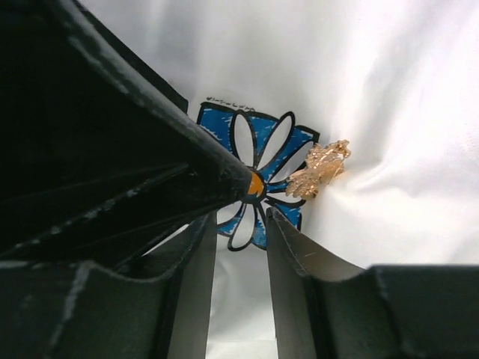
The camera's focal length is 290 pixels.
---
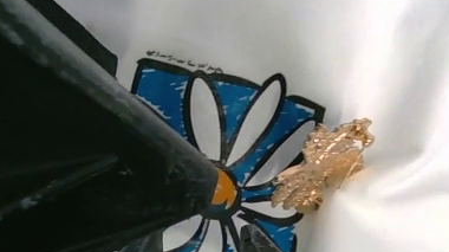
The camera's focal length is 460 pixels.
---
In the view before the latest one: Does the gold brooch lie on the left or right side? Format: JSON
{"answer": "right"}
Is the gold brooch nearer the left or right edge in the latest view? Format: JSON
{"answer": "right"}
